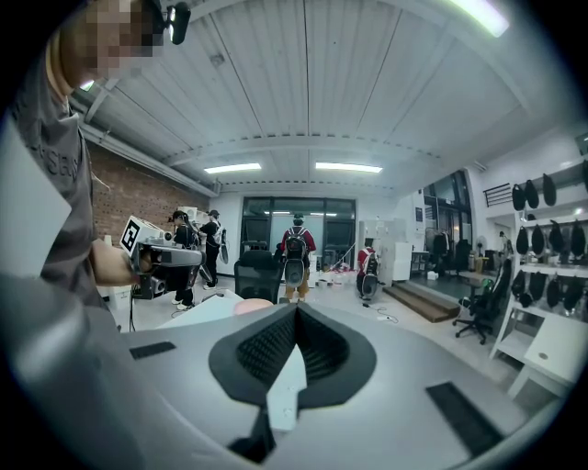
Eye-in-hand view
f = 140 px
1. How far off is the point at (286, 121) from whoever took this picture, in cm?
The depth of the point at (286, 121) is 171 cm.
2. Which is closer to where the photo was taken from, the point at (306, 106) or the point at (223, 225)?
In the comparison between the point at (306, 106) and the point at (223, 225), the closer to the camera is the point at (306, 106).
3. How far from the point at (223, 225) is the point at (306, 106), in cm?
The vector from the point at (306, 106) to the point at (223, 225) has a length of 397 cm.
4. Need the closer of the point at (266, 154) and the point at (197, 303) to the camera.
In the comparison between the point at (266, 154) and the point at (197, 303), the closer to the camera is the point at (197, 303).
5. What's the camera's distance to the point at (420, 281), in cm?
The image puts the point at (420, 281) at a depth of 291 cm.
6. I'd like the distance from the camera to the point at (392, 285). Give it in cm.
The image puts the point at (392, 285) at a depth of 317 cm.
